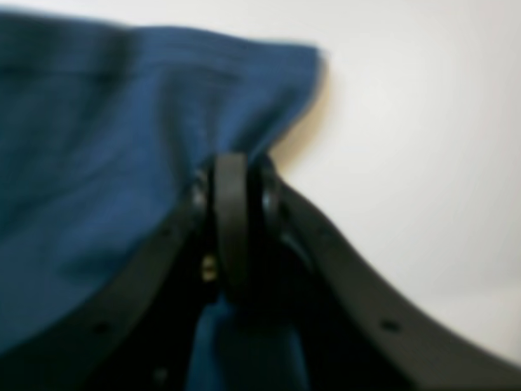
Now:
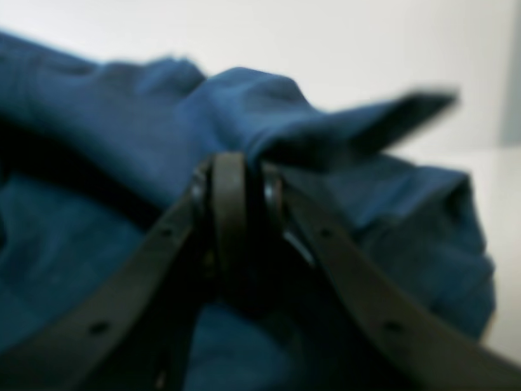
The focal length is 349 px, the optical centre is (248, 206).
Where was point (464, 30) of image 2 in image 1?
[487, 61]
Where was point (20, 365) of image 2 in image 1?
on the gripper
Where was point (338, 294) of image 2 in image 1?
on the gripper
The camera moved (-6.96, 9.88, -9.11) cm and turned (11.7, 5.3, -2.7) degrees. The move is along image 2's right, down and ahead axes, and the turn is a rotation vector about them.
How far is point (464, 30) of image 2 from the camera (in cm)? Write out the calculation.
Same point in image 1: (487, 61)
Lens distortion: small
Without the rotation = (487, 61) rotated by (-11.7, -5.3, 2.7) degrees = (435, 154)
Disparity in y = 154 - 30 = 124 px
Pixels from centre = 154 - 206 = -52 px
Depth = (focal length · move down - pixels from centre · move ahead) / disparity = (349 · 9.88 - (-52) · (-9.11)) / 124 = (3448.12 - 473.72) / 124 = 2974.4 / 124 = 24.0 cm
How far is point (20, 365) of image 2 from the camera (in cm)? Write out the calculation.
Same point in image 1: it moves with the camera, so can't triangulate
Estimated depth ≈ 4.8 cm
